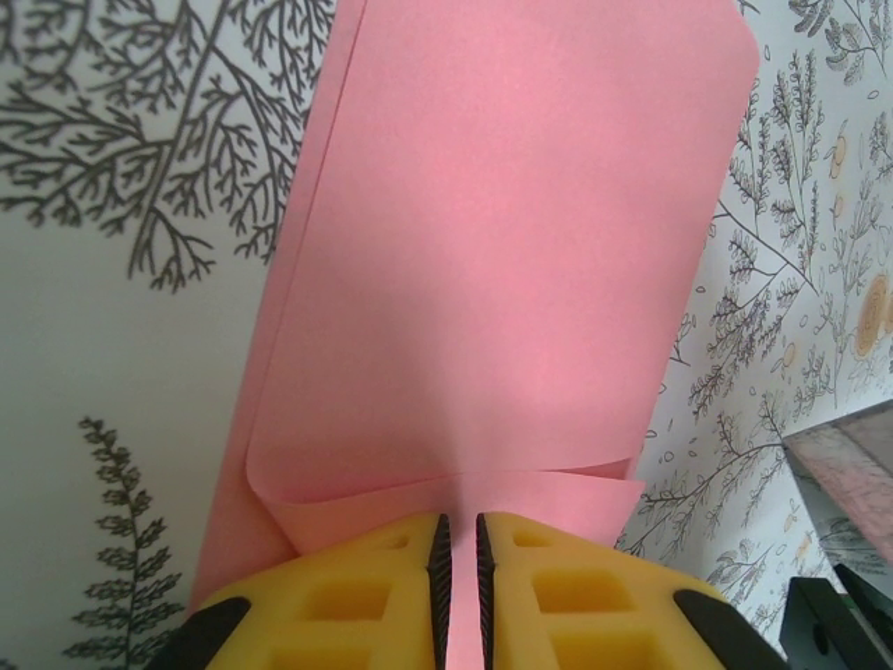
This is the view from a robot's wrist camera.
Operator: Distance and direction, both horizontal and vertical, from the gripper's aim to the pink sheet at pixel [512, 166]?
A) 0.3 inches right / 2.3 inches up B) 0.3 inches right / 2.3 inches down
Robot: A
Operator: Report the distance the pink sheet lies ahead of the fingertips along the gripper's heading.
A) 0.9 inches B) 1.5 inches C) 2.5 inches D) 4.1 inches
Robot: A
